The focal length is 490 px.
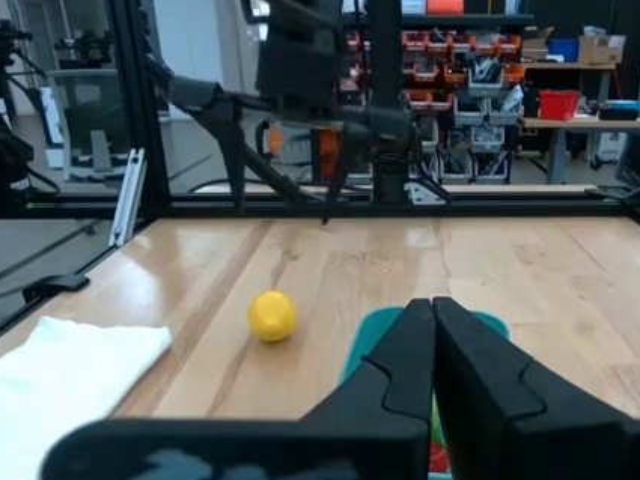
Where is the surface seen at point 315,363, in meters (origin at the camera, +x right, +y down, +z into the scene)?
(-0.002, 0.100, 0.403)

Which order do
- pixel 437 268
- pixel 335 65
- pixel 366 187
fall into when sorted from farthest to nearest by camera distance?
1. pixel 366 187
2. pixel 437 268
3. pixel 335 65

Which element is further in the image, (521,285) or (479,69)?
(479,69)

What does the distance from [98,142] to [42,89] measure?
2.988 ft

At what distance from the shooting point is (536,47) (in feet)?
10.83

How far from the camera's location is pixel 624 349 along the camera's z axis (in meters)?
0.39

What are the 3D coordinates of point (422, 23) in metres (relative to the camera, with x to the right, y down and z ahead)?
(0.438, -0.927, 2.036)

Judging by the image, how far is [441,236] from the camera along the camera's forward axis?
0.64 meters

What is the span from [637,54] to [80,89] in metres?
3.83

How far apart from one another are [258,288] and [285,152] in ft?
8.67

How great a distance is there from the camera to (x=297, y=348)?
42.6cm

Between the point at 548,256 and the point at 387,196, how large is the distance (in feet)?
0.84

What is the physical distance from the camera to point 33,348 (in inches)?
16.90

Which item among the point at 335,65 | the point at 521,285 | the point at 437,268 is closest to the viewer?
the point at 335,65

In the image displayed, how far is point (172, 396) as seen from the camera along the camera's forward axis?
379 millimetres

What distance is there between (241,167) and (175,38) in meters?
4.92

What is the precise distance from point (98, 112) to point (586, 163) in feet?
10.86

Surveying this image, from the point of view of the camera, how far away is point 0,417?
361 mm

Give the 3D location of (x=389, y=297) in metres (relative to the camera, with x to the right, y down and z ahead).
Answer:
(0.072, 0.059, 0.498)

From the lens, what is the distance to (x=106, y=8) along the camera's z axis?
0.68m

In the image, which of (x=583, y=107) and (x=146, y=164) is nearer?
(x=146, y=164)

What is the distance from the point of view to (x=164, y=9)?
15.416 ft
